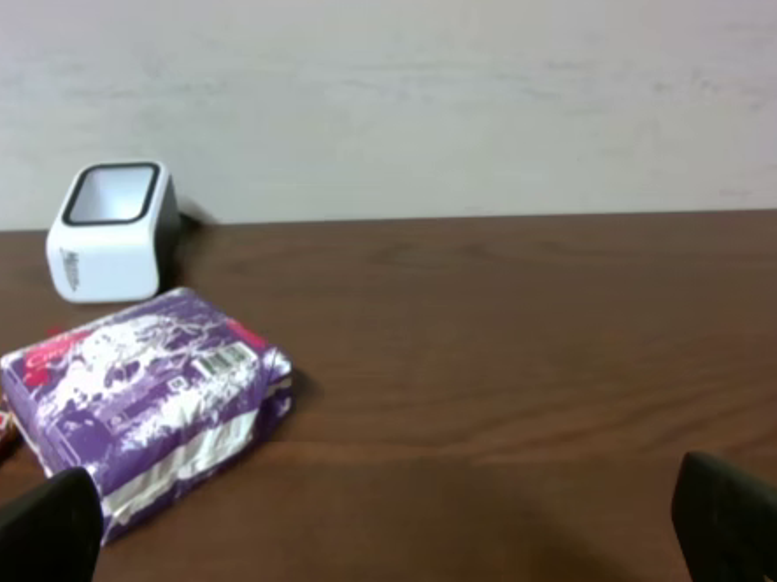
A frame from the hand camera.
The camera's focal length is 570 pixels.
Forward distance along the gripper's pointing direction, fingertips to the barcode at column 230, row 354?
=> For the fingertips to be even with the barcode at column 230, row 354, the arm must advance 20.0 centimeters.
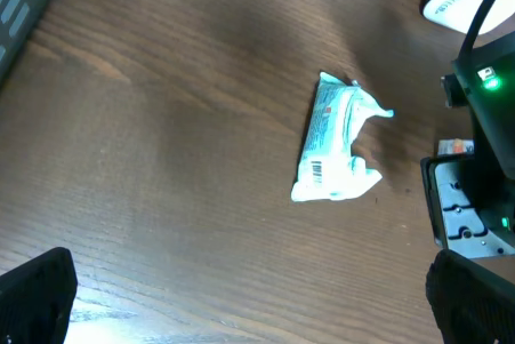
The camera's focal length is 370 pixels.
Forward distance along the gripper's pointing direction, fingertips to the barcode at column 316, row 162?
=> For the fingertips to be even with the barcode at column 316, row 162, the arm must advance 22.3 centimeters.
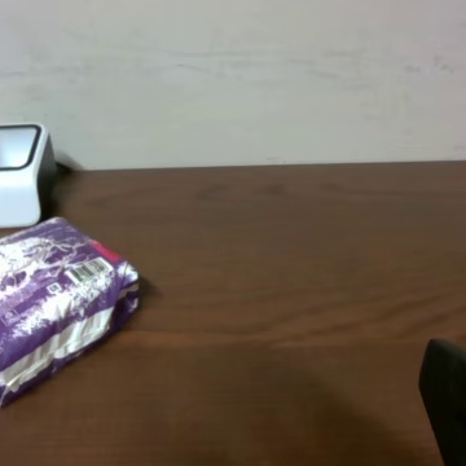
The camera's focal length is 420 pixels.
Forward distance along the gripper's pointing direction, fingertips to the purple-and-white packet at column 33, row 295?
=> For the fingertips to be even with the purple-and-white packet at column 33, row 295, the arm must advance 16.5 centimeters.
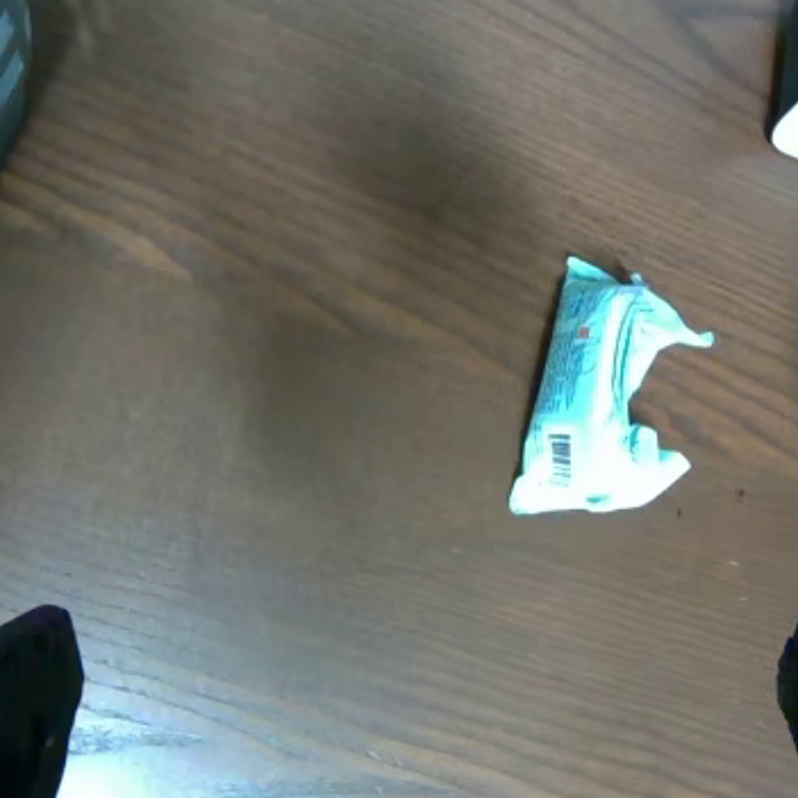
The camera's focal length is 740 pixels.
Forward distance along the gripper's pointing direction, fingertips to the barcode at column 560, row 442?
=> For the fingertips to be even with the barcode at column 560, row 442, the arm must advance 22.2 centimeters.
